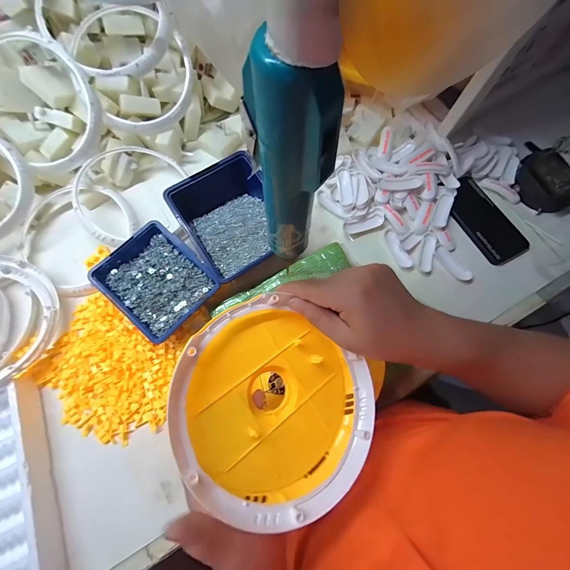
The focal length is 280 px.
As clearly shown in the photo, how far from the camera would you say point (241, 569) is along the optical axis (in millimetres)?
202

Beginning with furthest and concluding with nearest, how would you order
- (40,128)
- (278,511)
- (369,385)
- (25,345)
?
(40,128), (25,345), (369,385), (278,511)

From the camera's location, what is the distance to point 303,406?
0.911 feet

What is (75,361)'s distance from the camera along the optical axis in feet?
1.302

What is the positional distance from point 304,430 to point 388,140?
0.492 metres

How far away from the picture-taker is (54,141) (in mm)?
456

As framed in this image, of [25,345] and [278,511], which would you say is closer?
[278,511]

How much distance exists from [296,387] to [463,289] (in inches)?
13.02

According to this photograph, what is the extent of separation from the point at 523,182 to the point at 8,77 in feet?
2.783

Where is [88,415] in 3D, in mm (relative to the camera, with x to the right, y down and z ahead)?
(-268, 178, 383)

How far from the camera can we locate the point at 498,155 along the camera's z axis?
51.6 cm

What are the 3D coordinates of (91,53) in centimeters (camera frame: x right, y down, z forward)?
(-31.6, -37.8, 45.7)

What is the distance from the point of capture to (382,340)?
0.240 meters

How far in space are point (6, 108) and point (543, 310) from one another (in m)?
1.072

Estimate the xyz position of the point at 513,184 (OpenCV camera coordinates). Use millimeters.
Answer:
(405, -179, 496)

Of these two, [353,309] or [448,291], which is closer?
[353,309]

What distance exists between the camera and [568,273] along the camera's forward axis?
0.451 m

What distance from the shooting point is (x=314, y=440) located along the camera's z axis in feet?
0.915

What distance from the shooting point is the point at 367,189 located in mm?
476

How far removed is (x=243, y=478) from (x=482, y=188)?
0.567 m

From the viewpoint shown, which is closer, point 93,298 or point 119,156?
point 93,298

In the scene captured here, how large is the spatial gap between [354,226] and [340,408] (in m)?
0.284

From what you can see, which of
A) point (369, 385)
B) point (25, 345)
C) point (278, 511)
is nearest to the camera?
point (278, 511)
